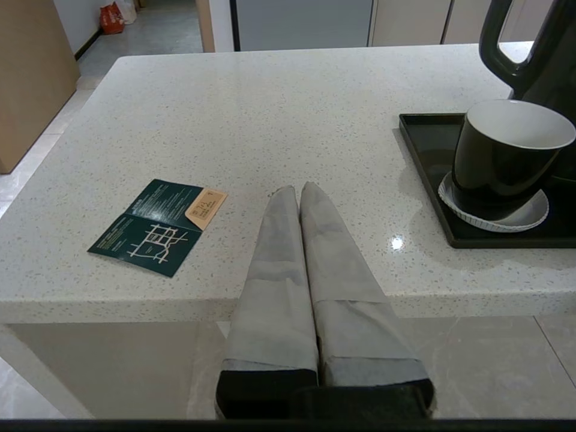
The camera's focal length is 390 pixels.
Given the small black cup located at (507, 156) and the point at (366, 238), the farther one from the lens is the point at (366, 238).
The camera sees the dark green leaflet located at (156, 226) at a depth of 40.4 centimetres.
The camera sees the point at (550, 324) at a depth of 124.0 centimetres.
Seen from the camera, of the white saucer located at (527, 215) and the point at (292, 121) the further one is the point at (292, 121).
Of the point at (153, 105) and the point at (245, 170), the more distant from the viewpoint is the point at (153, 105).
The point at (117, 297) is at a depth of 34.3 centimetres.
